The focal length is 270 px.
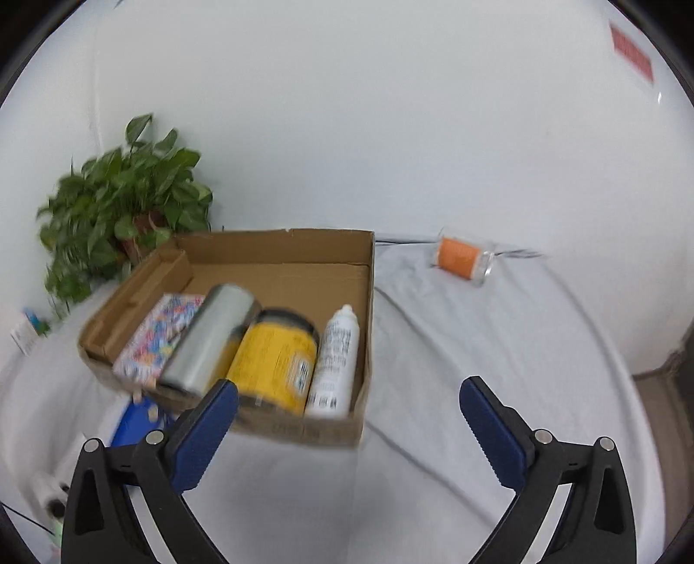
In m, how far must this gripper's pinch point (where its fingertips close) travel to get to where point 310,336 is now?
0.191

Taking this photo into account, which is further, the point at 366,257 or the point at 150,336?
the point at 366,257

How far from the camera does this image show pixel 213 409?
0.262ft

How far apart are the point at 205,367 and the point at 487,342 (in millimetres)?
385

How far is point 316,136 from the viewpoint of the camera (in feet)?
1.710

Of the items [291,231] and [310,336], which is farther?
[291,231]

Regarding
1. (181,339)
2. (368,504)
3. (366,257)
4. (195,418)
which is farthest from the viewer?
(366,257)

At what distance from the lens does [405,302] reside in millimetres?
447

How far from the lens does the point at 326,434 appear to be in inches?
9.52

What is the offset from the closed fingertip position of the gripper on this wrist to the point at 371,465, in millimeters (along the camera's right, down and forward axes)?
(24, 144, 116)

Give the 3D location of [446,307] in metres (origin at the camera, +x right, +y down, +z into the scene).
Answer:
(0.166, 0.016, 0.434)

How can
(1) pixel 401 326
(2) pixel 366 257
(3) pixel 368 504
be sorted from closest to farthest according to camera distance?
(3) pixel 368 504 < (1) pixel 401 326 < (2) pixel 366 257

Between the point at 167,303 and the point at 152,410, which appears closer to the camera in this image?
the point at 152,410

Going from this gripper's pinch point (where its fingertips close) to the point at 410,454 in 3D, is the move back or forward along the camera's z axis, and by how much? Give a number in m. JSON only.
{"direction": "forward", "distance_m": 0.118}

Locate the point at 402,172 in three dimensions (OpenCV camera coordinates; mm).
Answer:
(124, -289, 557)

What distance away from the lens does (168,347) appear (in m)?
0.336

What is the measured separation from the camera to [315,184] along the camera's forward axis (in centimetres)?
59.2

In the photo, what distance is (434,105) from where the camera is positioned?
0.450 metres

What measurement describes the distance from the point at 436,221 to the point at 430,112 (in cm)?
27.0

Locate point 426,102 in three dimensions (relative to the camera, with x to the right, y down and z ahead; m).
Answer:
(0.170, -0.426, 0.449)

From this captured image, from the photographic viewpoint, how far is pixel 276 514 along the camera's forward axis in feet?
0.650

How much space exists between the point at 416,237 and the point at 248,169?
1.499 feet

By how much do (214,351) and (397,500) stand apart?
261mm

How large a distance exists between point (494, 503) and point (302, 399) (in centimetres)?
24.3

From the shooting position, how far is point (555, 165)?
0.470 meters

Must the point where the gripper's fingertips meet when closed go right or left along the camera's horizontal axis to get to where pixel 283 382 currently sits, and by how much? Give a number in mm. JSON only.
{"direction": "left", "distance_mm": 67}

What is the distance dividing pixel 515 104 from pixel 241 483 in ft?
2.782
